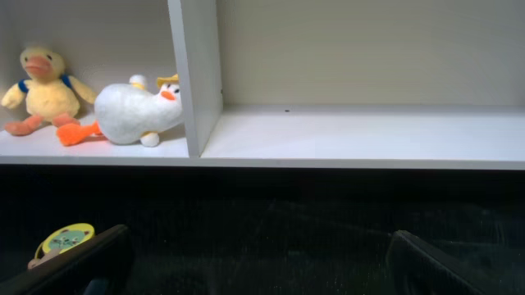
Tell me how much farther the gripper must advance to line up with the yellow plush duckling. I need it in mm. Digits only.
302

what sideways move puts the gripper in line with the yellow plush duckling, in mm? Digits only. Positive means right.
-332

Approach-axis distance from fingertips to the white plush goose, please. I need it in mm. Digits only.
233

